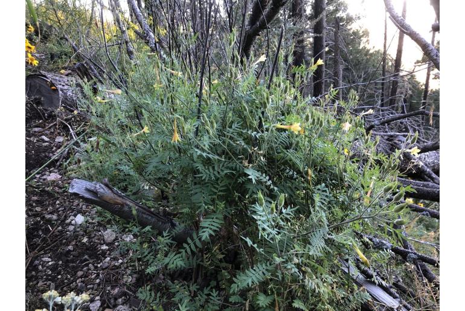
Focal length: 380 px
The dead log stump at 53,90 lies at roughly 1880 mm from the camera.
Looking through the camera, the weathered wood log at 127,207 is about 850 mm away.
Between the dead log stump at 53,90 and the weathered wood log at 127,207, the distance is 1300 mm.
